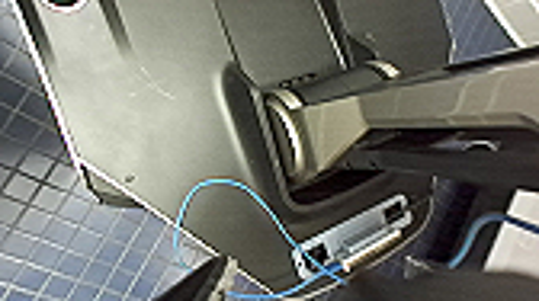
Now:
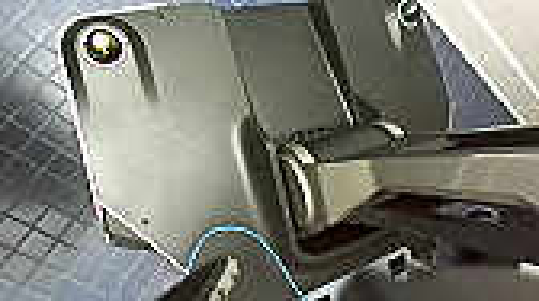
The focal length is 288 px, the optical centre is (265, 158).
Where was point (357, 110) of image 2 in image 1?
[351, 55]
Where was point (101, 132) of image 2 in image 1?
[70, 85]
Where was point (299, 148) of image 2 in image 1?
[287, 94]
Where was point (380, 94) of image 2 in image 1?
[375, 34]
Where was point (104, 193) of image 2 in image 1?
[82, 150]
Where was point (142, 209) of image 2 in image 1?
[125, 165]
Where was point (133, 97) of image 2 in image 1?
[102, 45]
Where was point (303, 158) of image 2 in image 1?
[290, 103]
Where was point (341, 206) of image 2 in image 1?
[330, 150]
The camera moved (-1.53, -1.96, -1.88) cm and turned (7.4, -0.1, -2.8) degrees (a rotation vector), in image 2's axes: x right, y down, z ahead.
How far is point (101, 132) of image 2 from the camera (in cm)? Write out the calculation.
Same point in image 1: (70, 85)
Lens distortion: small
With the camera's turn undone = (70, 85) rotated by (-7.4, 0.1, 2.8) degrees = (79, 115)
Parallax in x = 79 - 101 = -22 px
Pixels from centre = 79 - 265 = -186 px
Depth = (focal length * move right - pixels from centre * move ahead) / parallax = (288 * (-1.53) - (-186) * (-1.88)) / (-22) = (-440.64 - 349.68) / (-22) = -790.32 / (-22) = 35.9 cm
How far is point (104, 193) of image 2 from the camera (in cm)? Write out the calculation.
Same point in image 1: (82, 150)
Lens distortion: small
With the camera's turn undone = (82, 150) rotated by (-7.4, 0.1, 2.8) degrees = (82, 178)
Parallax in x = 82 - 104 = -22 px
Pixels from centre = 82 - 265 = -183 px
Depth = (focal length * move right - pixels from centre * move ahead) / parallax = (288 * (-1.53) - (-183) * (-1.88)) / (-22) = (-440.64 - 344.04) / (-22) = -784.68 / (-22) = 35.7 cm
